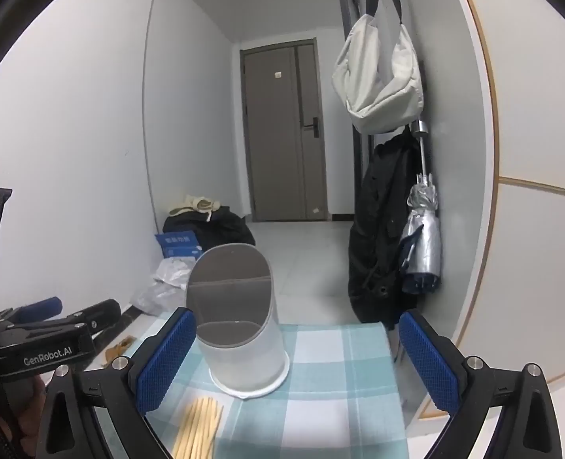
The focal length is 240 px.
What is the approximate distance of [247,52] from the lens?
218.3 cm

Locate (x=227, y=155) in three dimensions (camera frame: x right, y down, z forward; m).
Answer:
(-0.546, -0.733, 2.306)

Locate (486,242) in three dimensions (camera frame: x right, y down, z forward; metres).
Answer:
(0.278, 0.014, 0.247)

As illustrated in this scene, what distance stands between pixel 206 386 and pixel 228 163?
2.259 m

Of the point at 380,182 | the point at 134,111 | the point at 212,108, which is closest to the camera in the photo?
the point at 380,182

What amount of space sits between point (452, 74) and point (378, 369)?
468mm

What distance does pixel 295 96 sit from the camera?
224.1 centimetres

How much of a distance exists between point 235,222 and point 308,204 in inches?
51.48

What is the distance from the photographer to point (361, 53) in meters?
0.405

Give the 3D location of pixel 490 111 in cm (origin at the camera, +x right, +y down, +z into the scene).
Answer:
(26.0, -15.7, 19.7)

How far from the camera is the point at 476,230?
0.259 metres

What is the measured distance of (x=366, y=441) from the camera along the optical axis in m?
0.176

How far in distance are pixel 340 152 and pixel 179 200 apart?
159.0cm

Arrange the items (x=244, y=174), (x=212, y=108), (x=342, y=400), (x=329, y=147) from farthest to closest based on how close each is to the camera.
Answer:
1. (x=244, y=174)
2. (x=329, y=147)
3. (x=212, y=108)
4. (x=342, y=400)

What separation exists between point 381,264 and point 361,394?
0.286 m

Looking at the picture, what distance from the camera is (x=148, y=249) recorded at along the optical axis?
1.272 m

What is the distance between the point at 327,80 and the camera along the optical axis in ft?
6.899

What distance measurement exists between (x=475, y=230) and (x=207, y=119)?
210.0cm

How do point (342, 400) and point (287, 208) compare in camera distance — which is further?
point (287, 208)

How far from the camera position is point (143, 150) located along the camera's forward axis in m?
1.198

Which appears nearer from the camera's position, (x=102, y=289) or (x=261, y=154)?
(x=102, y=289)

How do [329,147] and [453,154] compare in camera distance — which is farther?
[329,147]

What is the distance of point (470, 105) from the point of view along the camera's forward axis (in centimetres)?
23.1
